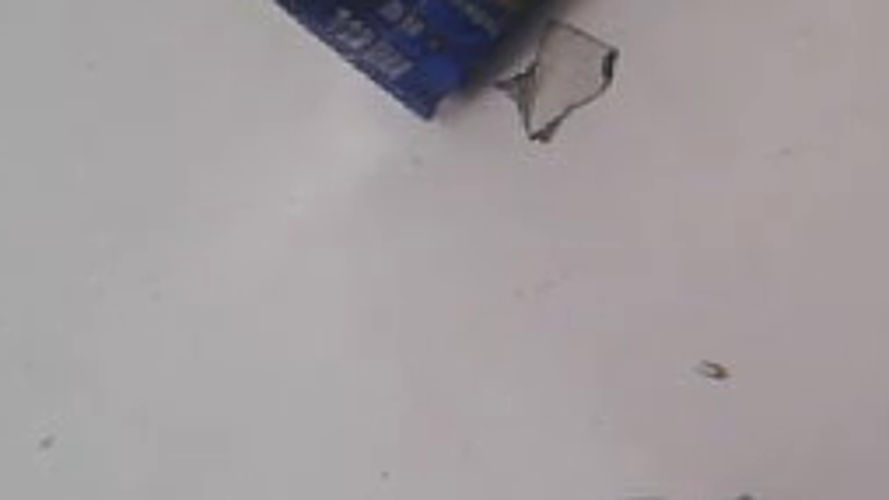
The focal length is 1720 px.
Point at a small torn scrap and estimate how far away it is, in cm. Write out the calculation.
Location: (575, 71)
Opposite edges: (521, 121), (593, 40)
Span in pixels = sqrt((593 - 521)^2 + (121 - 40)^2) = 108 px
True span ≈ 1.8 cm
Distance from the camera = focal length * true span / span in pixels = 1720 * 1.8 / 108 = 28.7 cm
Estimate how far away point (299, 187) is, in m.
0.309
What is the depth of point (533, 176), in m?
0.280
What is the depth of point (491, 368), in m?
0.264
